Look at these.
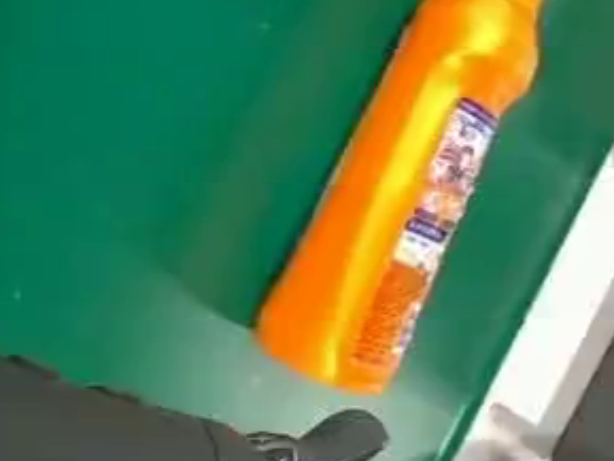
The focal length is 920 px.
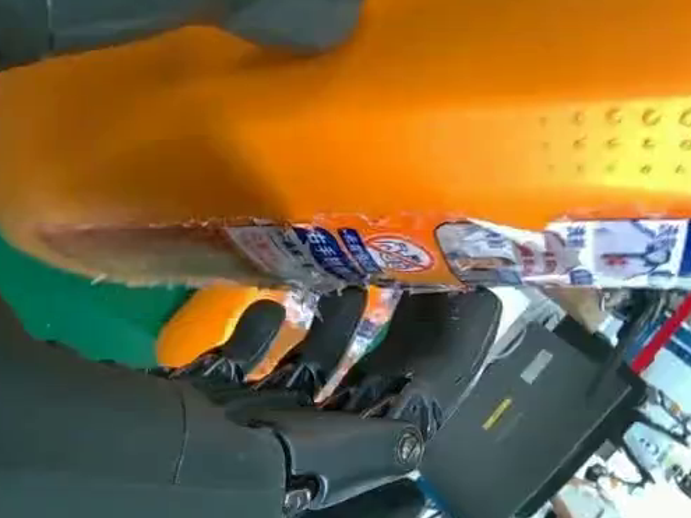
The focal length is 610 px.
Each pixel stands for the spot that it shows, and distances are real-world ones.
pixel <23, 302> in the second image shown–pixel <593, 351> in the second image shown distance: 0.911 m
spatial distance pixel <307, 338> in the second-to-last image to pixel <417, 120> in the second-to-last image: 0.134 m
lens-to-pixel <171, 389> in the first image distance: 0.518 m
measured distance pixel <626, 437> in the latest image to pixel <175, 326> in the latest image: 3.641 m
